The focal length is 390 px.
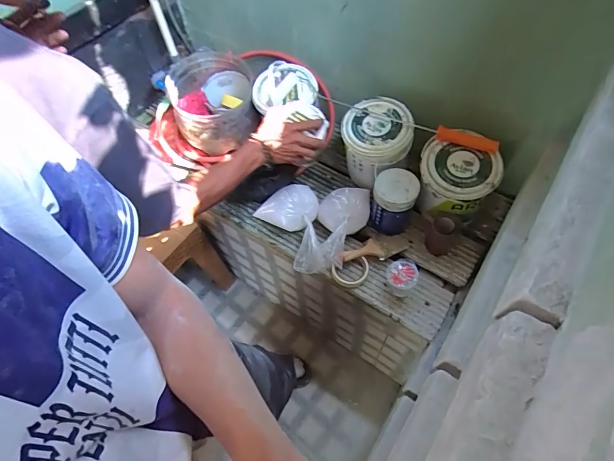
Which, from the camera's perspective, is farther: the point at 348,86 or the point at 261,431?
the point at 348,86

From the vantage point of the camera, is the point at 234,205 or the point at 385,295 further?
the point at 234,205

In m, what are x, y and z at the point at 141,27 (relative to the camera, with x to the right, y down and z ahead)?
(-0.480, -0.587, 1.114)

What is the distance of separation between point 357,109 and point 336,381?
0.923 metres

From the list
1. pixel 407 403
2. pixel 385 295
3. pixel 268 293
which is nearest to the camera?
pixel 407 403

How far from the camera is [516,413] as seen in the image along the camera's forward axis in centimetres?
33.6

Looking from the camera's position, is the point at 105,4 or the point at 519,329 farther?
the point at 105,4

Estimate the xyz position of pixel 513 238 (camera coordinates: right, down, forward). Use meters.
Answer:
(0.393, 0.016, 0.732)

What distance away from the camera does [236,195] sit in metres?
1.093

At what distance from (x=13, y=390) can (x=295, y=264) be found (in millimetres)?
790

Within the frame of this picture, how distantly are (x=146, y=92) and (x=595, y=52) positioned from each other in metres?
1.218

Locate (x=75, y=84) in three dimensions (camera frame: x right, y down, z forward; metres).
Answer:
(-0.301, -0.189, 0.500)

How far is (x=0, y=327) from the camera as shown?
0.222 m

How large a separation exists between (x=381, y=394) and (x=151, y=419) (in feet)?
3.595

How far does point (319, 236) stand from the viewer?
104.6cm

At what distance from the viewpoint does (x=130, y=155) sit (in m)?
0.593

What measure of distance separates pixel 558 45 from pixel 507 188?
346 millimetres

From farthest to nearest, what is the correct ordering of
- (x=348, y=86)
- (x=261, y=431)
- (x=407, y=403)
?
(x=348, y=86) → (x=407, y=403) → (x=261, y=431)

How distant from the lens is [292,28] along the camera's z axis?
1.082 m

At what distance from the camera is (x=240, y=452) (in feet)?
1.020

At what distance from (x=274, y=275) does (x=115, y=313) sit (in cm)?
91.9

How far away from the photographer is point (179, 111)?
103.3cm

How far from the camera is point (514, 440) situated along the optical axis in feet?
1.066
